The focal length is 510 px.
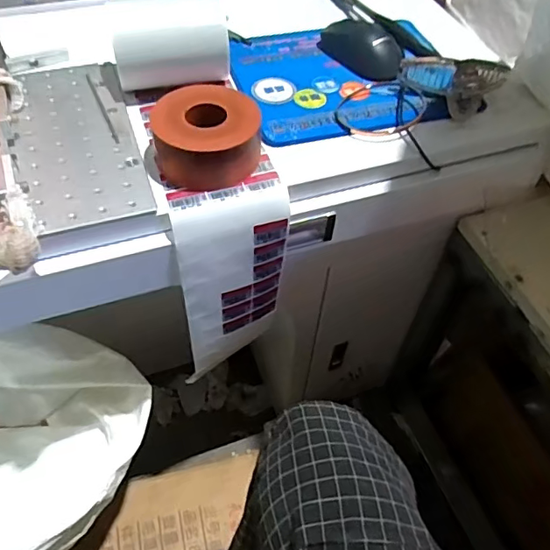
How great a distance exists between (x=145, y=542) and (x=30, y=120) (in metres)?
0.628

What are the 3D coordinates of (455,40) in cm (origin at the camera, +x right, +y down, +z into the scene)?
(23.0, -29.8, 65.3)

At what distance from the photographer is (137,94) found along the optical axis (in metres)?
0.553

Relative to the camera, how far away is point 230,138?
45.0cm

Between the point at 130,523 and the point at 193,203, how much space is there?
58.2cm

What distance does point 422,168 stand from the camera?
520 mm

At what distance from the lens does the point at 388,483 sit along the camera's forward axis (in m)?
0.395

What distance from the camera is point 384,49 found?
58.3 centimetres

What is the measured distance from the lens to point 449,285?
2.306ft

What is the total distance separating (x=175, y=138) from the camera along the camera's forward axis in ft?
1.445

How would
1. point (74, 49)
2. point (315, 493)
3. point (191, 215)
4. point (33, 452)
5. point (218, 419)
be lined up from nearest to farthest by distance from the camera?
1. point (315, 493)
2. point (191, 215)
3. point (74, 49)
4. point (33, 452)
5. point (218, 419)

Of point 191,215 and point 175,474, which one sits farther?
point 175,474

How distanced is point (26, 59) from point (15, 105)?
0.100 m

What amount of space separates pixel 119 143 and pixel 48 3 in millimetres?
296

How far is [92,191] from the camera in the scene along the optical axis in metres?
0.452

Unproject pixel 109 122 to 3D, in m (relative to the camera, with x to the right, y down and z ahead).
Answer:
(-0.162, -0.149, 0.501)

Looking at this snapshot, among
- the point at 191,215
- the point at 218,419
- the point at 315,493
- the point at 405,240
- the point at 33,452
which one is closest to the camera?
the point at 315,493

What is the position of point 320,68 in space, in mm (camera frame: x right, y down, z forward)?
(52, -240, 597)

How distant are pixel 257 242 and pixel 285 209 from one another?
0.041m

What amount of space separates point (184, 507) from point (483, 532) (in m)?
0.482

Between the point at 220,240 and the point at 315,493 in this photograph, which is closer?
the point at 315,493

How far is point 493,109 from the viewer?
1.882 ft
